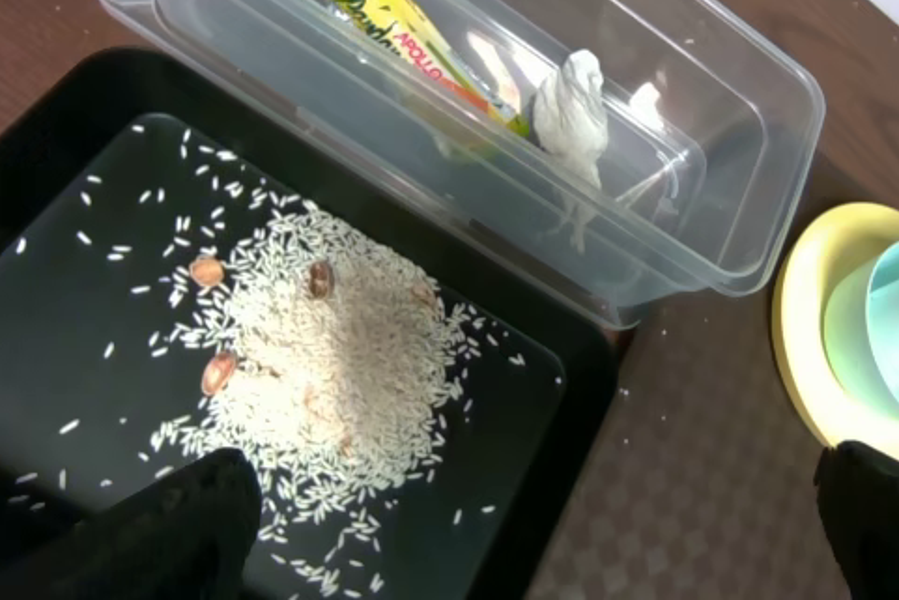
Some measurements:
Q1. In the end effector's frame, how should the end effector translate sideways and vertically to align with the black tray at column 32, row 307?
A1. left: 208 mm, down: 54 mm

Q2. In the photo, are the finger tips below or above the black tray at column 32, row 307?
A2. below

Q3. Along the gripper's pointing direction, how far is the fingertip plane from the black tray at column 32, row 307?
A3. 145 mm

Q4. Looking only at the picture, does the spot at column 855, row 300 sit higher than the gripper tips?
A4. yes

